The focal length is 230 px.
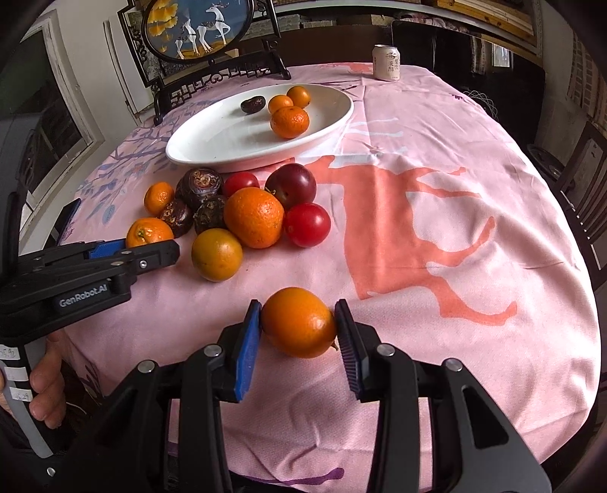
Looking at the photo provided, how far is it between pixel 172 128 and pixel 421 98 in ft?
1.67

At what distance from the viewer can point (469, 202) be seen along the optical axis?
0.516 ft

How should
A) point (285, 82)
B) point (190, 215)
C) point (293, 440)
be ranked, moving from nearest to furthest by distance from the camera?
point (293, 440) → point (190, 215) → point (285, 82)

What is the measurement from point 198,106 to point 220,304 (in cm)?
53.3

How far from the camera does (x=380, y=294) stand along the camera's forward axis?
13.6 cm

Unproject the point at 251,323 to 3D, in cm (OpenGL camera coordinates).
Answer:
(-2.1, -3.3, -9.6)

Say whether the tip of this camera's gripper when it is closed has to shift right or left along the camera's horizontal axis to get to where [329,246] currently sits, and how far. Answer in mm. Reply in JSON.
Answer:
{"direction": "right", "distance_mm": 19}

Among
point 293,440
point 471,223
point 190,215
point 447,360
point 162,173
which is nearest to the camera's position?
point 447,360

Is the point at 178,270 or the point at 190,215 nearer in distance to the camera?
the point at 178,270

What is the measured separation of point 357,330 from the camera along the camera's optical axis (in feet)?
0.29

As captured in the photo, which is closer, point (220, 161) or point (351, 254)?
point (351, 254)

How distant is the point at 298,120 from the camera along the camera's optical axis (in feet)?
0.76

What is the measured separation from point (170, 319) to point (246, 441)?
0.325 ft

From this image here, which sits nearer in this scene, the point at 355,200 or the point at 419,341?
the point at 419,341

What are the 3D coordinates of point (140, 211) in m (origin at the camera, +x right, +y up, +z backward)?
(-0.197, 0.045, -0.235)

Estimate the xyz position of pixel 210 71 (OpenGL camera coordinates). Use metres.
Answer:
(-0.249, 0.489, -0.475)

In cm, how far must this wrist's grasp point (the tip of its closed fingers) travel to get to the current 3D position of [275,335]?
2.8

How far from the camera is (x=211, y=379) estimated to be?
0.06 m

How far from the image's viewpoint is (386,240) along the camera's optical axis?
0.521 feet

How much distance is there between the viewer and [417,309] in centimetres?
11.9

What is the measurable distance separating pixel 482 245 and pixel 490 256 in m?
0.01

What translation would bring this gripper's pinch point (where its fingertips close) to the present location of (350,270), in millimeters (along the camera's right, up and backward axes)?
(32, 22, -21)

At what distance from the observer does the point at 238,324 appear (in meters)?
0.10

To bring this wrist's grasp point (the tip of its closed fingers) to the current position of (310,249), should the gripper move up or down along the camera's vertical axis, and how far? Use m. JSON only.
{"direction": "up", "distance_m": 0.035}

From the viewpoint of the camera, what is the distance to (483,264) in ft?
0.42

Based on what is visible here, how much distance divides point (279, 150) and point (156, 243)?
129mm

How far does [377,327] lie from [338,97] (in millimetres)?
301
